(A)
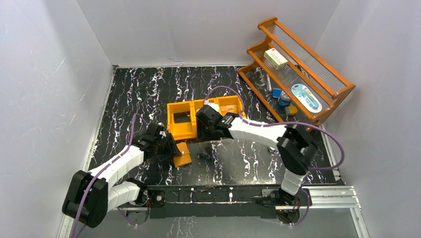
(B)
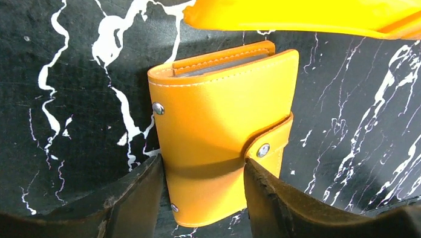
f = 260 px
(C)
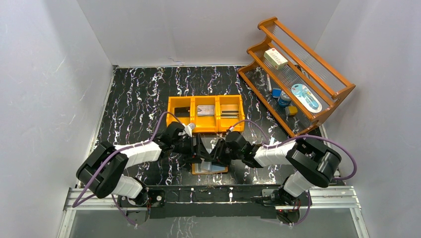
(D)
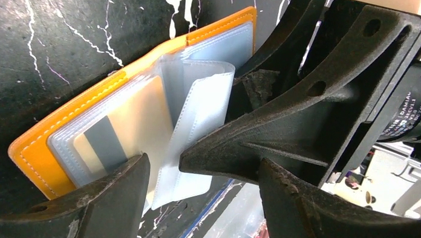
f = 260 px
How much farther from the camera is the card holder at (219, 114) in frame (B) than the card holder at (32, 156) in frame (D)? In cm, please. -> 2.7 centimetres.
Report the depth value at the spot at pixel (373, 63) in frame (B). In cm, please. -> About 19.8 centimetres.
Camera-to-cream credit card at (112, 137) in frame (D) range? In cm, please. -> About 12.2 centimetres.
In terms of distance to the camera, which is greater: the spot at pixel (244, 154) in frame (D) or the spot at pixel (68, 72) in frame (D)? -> The spot at pixel (244, 154) in frame (D).
